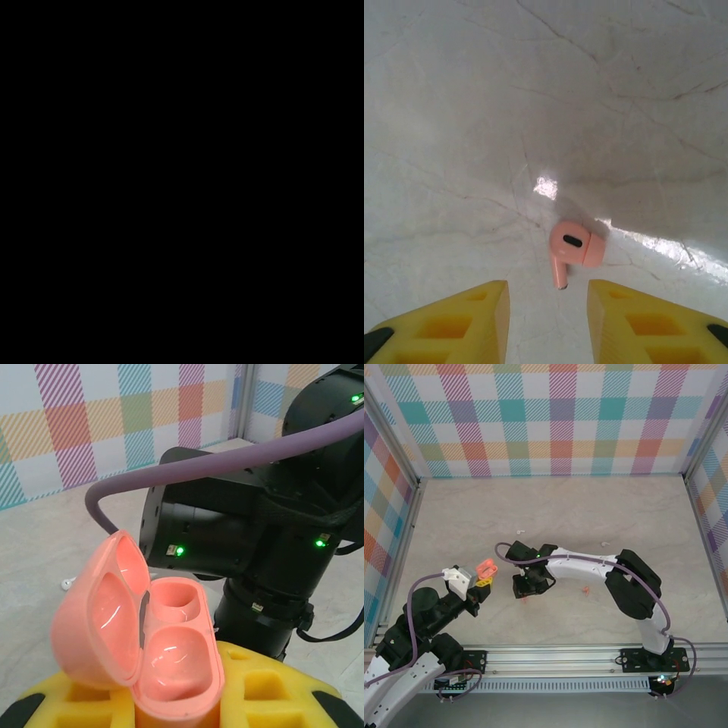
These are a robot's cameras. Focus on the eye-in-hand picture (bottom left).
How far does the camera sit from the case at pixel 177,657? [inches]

3.0 in.

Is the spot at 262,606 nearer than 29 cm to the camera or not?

Yes.

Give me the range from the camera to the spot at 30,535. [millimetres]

531 mm.

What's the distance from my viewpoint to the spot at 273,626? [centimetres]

20.0 cm.

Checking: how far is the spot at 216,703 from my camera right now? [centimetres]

6.1 cm.

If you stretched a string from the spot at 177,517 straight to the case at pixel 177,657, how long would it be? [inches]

3.5 in.

